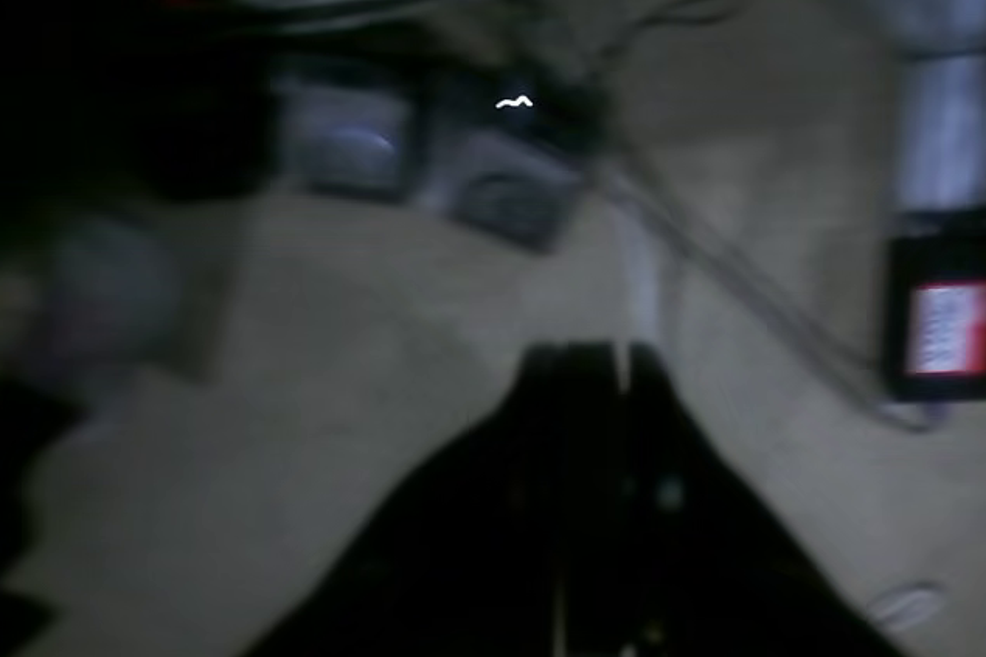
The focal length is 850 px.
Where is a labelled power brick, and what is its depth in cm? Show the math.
Location: (947, 323)
Opposite edges: (945, 401), (957, 235)
Size in pixels = √((957 - 945)² + (401 - 235)²) = 166 px
True size ≈ 13.1 cm
Depth = focal length × true size / size in pixels = 850 × 13.1 / 166 = 67.1 cm
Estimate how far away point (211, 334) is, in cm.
77.5
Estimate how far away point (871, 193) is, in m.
0.675
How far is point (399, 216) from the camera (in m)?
0.708
